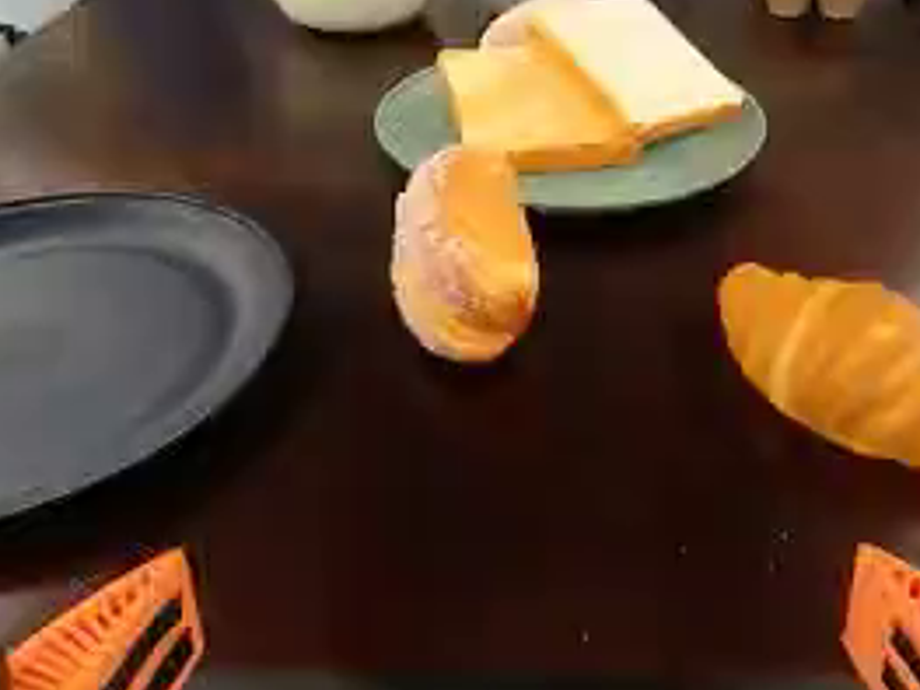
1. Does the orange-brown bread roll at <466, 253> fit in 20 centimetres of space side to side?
Yes
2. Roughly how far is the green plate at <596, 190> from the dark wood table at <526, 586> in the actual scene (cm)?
Somewhere around 28.8 centimetres.
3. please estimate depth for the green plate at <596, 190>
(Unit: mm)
Approximately 502 millimetres.
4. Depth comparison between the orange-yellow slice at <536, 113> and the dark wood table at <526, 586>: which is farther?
The orange-yellow slice, I'd say.
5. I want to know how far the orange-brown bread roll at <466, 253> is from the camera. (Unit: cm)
Maybe 35.5 centimetres.
